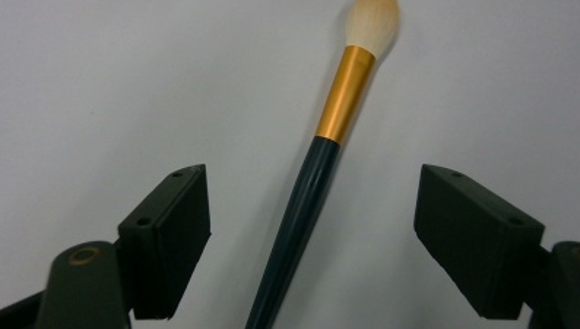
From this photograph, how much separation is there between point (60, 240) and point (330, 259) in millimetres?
122

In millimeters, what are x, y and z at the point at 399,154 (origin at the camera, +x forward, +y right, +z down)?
(143, 49, -5)

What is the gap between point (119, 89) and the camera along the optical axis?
0.521 ft

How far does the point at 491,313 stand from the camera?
0.07 meters

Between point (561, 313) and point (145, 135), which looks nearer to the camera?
point (561, 313)

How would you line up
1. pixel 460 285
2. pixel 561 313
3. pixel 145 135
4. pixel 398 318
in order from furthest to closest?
pixel 145 135 > pixel 398 318 > pixel 460 285 > pixel 561 313

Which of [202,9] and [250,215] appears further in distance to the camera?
[202,9]

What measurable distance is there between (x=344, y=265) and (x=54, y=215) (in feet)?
0.44

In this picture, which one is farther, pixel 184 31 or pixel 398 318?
pixel 184 31

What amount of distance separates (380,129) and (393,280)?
6.6cm

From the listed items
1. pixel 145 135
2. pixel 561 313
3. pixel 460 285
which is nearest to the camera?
pixel 561 313

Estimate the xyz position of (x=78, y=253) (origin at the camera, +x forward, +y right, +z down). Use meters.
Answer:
(0.063, -0.043, 0.018)

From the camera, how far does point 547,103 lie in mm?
144

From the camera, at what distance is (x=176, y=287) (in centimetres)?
7.2

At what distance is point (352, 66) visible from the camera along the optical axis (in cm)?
14.2

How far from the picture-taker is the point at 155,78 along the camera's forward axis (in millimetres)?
159

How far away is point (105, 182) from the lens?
14.8 cm

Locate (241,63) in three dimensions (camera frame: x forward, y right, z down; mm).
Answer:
(158, -24, -51)

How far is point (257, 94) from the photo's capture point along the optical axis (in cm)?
15.4

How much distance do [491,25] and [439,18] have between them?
0.03 meters

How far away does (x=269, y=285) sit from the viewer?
5.13 inches

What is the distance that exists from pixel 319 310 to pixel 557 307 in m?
0.09

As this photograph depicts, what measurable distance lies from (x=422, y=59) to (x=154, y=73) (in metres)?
0.13
